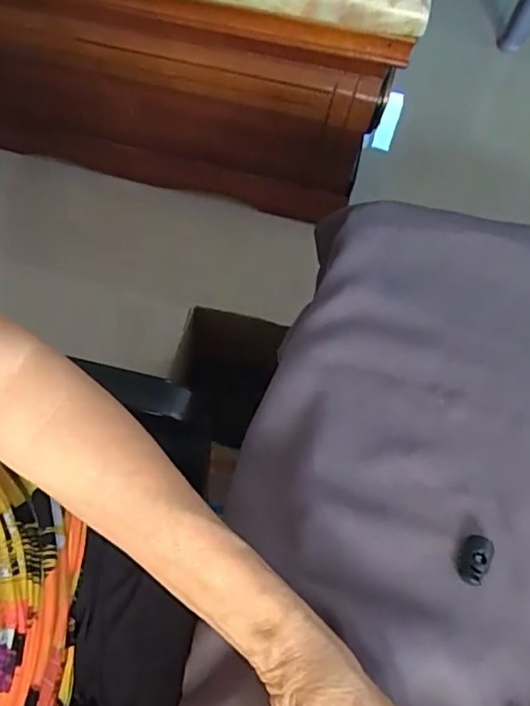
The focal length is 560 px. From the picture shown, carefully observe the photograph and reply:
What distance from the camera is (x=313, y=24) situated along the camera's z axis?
0.807 m

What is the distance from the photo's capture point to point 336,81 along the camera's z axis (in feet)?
2.927

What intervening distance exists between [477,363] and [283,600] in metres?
0.238

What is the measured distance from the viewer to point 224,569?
28.9 centimetres

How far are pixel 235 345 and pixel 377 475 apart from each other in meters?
0.468

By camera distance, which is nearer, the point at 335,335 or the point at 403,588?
the point at 403,588

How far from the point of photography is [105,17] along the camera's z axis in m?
0.879

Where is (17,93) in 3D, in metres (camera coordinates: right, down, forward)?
(-0.502, -0.530, 1.041)

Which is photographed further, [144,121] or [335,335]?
[144,121]

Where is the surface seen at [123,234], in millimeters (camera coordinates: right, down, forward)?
(-363, -306, 1367)

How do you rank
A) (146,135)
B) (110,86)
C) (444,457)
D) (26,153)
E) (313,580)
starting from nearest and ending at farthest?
(313,580) → (444,457) → (110,86) → (146,135) → (26,153)

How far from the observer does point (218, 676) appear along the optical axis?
1.111 feet

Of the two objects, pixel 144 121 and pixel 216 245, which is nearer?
pixel 144 121

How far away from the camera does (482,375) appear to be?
43.2 cm

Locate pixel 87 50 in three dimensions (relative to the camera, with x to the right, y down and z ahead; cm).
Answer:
(-32.3, -55.3, 93.9)

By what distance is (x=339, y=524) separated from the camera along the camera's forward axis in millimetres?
365

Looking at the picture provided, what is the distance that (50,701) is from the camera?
344mm

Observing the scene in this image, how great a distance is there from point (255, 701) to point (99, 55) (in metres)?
1.006

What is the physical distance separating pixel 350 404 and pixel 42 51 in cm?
93.8

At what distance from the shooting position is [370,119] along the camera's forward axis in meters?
0.944

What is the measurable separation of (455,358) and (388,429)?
3.28 inches

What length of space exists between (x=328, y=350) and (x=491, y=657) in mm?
202

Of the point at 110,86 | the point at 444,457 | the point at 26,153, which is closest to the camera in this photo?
the point at 444,457
